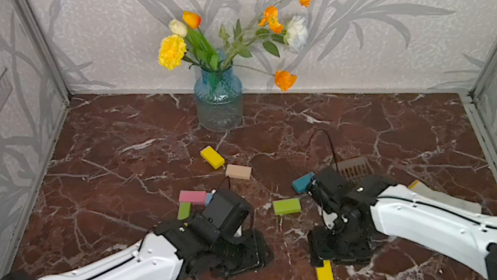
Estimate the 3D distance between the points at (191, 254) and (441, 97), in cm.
93.2
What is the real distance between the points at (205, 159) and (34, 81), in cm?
49.3
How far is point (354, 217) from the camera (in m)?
0.644
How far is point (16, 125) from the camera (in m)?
1.049
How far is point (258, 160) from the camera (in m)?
1.099
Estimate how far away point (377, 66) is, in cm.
121.8
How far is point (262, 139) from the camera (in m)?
1.142
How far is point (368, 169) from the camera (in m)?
1.053
